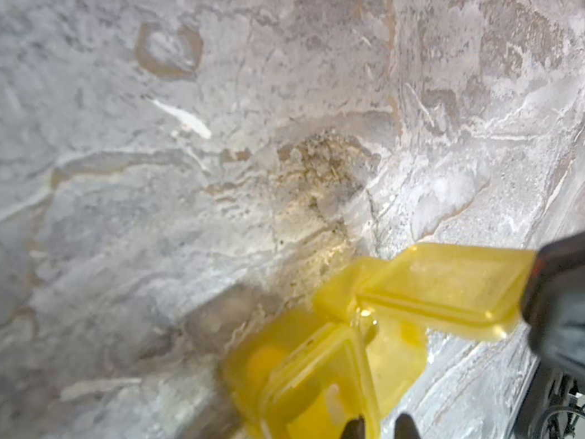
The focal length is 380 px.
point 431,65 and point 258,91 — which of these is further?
point 431,65

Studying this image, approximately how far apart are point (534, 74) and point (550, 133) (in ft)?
0.156

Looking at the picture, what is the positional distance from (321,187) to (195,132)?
3.8 cm

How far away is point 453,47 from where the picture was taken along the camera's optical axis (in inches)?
5.76

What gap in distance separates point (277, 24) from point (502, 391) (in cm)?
22.7

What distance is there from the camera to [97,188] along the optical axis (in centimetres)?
8.3

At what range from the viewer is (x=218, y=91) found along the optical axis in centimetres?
9.4

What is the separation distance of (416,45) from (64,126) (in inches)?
4.34

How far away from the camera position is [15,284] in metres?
0.078

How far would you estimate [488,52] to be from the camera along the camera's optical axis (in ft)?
0.535

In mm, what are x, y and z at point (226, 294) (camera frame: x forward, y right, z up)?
(100, -15, -17)

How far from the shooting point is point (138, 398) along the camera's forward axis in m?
0.091

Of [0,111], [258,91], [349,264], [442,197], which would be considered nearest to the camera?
[0,111]

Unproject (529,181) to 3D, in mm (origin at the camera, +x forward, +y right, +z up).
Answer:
(205, 145, 22)

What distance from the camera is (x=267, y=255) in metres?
0.106

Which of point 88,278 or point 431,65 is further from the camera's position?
point 431,65

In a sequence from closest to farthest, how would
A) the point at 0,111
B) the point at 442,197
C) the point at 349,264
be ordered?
1. the point at 0,111
2. the point at 349,264
3. the point at 442,197

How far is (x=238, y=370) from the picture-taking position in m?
0.100

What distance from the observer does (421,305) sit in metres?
0.086

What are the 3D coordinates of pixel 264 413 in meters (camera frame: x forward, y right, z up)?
(0.087, -0.005, -0.040)

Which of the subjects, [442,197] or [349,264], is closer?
[349,264]

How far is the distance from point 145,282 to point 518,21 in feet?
0.673

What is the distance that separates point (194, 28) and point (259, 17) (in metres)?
0.017
